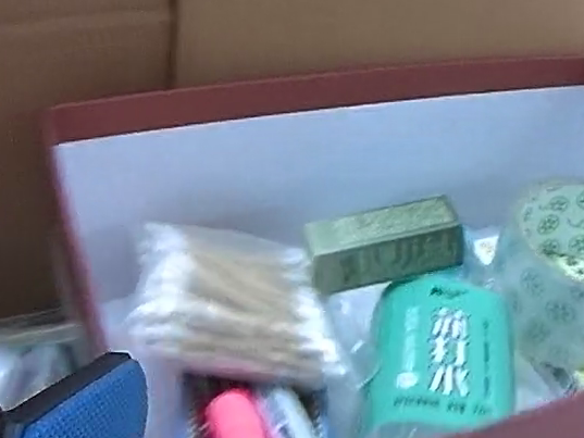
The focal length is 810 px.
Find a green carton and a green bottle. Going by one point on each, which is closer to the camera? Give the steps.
Green carton: pixel (383, 239), depth ≈ 31.8 cm
Green bottle: pixel (443, 370), depth ≈ 28.8 cm
Compare the depths: 28.8 < 31.8
Closer: green bottle
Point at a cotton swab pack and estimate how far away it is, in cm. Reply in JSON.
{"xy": [230, 302], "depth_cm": 29.6}
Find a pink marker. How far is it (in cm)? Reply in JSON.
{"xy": [241, 437], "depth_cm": 26.6}
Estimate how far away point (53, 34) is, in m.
0.299
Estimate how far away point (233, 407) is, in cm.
27.8
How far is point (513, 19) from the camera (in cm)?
39.7
